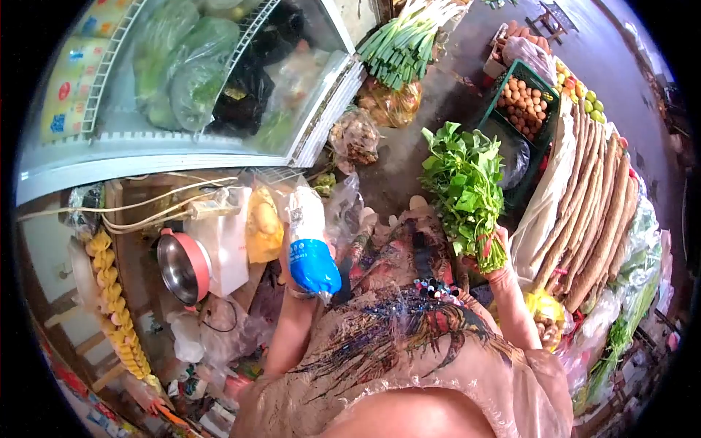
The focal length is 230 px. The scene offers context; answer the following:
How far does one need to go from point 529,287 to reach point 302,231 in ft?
1.815

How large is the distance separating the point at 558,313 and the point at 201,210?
100.1 cm

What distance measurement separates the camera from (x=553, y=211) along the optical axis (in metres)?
0.408

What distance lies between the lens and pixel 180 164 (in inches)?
17.41

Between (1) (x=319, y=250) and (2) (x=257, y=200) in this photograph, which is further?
(2) (x=257, y=200)

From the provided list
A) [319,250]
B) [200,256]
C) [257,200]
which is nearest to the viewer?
[319,250]

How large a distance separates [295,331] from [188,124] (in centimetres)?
52.2

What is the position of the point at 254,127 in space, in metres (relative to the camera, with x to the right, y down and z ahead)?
(-0.316, -0.278, 0.580)

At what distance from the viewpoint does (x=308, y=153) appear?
95.4 centimetres

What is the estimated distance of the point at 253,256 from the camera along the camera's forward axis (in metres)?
0.769

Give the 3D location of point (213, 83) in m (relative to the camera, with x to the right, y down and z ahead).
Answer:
(-0.317, -0.296, 0.344)

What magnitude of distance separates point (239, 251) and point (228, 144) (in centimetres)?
38.0

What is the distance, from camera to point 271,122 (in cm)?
64.8

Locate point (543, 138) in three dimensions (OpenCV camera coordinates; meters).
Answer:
(0.908, -0.400, 0.768)

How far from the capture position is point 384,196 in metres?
1.176

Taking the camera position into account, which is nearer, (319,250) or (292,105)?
(319,250)

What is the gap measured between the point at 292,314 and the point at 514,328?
421 millimetres

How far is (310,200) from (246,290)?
0.746 metres

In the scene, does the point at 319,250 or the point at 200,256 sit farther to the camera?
the point at 200,256

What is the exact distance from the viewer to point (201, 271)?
0.553 meters

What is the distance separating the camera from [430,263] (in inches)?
17.47

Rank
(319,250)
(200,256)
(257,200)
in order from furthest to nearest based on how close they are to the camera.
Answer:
(257,200), (200,256), (319,250)

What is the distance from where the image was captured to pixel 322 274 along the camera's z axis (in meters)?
0.291
